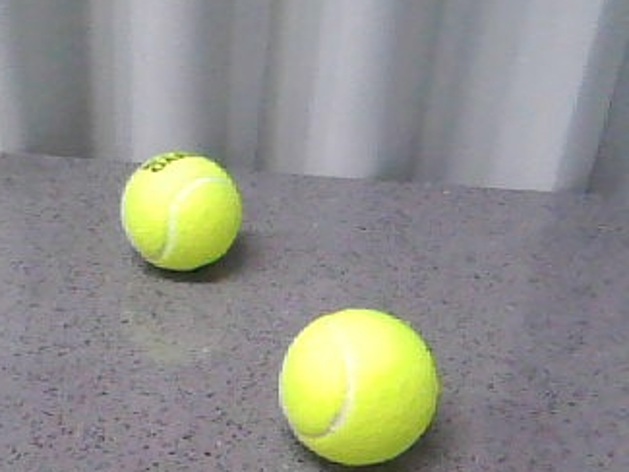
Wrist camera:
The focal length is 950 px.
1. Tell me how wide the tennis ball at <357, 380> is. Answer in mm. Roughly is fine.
65 mm
